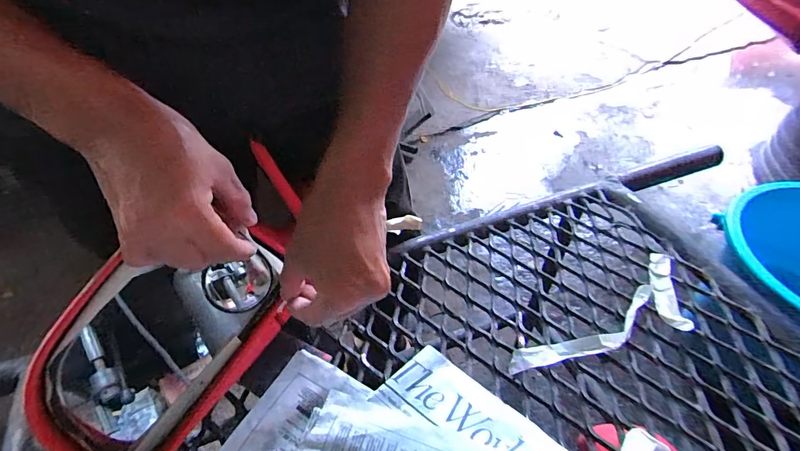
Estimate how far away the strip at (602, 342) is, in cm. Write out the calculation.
Edge pixels: (508, 369), (693, 322)
Actual size ≈ 17.4 cm
Apparent size = √((693 − 508)² + (369 − 322)²) = 191 px
Focal length ≈ 420 px
Distance from the camera = focal length × actual size / apparent size = 420 × 17.4 / 191 = 38.3 cm
